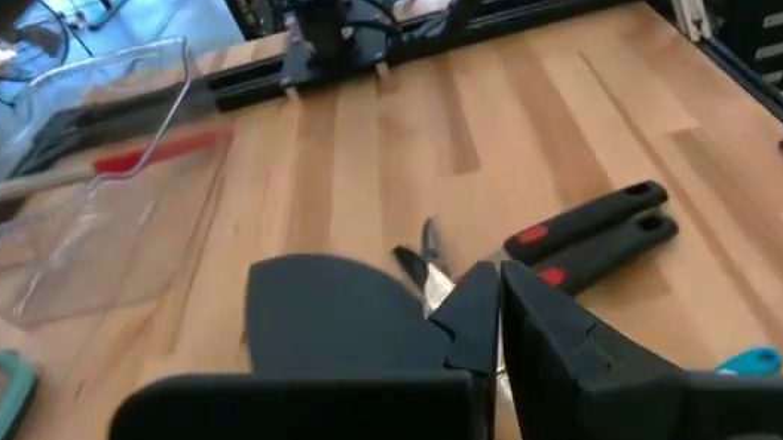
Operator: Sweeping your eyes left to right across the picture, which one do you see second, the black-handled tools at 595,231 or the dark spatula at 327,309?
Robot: the black-handled tools
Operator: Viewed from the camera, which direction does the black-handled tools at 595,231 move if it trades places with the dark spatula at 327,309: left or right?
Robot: left
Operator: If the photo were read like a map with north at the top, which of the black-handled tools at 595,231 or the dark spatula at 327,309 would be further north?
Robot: the black-handled tools
